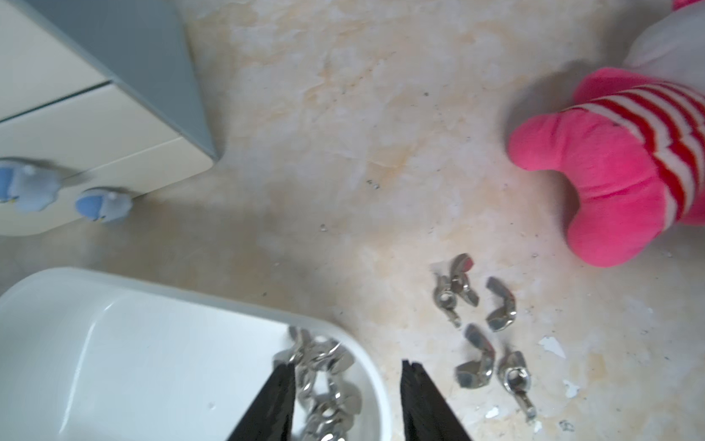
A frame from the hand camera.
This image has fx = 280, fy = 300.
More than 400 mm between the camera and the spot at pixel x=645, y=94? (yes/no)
No.
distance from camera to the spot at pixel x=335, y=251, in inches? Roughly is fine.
Approx. 9 in.
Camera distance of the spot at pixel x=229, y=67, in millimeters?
Approx. 254 mm.
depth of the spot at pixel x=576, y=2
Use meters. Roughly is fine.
Approx. 0.25 m.
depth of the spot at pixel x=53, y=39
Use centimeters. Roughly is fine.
Approx. 11 cm.
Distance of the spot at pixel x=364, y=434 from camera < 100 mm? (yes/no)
No.
